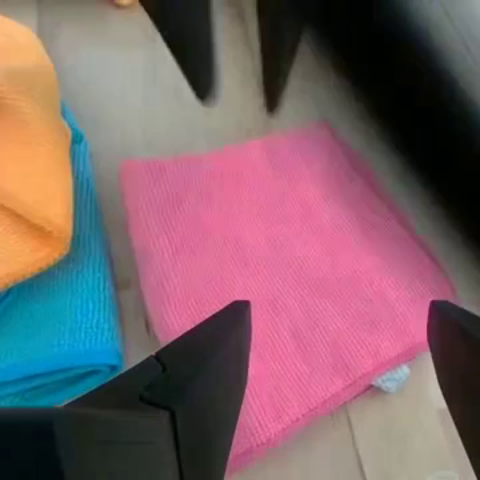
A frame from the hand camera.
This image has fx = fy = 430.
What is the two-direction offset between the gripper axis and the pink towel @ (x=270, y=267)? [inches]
1.2 inches left; 1.5 inches down.

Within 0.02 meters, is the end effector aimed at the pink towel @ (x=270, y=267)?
No.

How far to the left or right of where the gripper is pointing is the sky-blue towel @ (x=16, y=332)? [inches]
5.0 inches left.

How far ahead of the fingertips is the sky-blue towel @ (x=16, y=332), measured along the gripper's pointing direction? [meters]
Approximately 0.052 meters.

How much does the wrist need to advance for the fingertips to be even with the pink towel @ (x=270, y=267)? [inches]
Approximately 4.7 inches.

